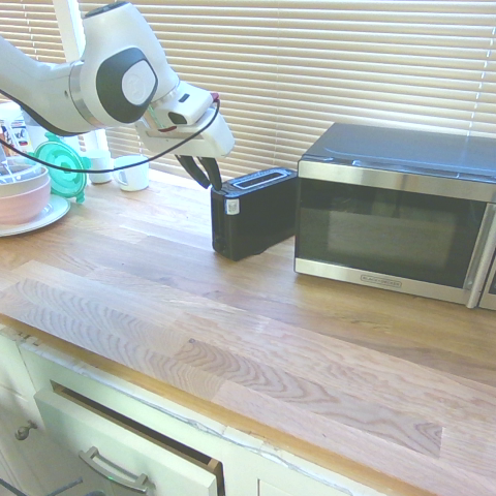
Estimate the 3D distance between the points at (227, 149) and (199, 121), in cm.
6.4
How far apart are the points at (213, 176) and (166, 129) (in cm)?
12.3
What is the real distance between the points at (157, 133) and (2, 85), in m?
0.251
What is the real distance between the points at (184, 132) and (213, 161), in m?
0.078
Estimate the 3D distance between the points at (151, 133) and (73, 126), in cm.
17.5
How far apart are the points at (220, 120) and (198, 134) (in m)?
0.045
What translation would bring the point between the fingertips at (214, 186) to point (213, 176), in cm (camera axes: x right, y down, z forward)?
0.6, -1.2, -5.0
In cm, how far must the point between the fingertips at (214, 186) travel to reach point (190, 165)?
6.4
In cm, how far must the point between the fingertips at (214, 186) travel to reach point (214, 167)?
6.6
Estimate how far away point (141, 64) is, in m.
0.545
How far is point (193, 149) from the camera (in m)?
0.706
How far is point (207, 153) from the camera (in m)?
0.697
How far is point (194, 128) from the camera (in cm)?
64.3
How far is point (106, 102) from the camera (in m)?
0.522
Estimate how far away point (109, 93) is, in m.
0.517
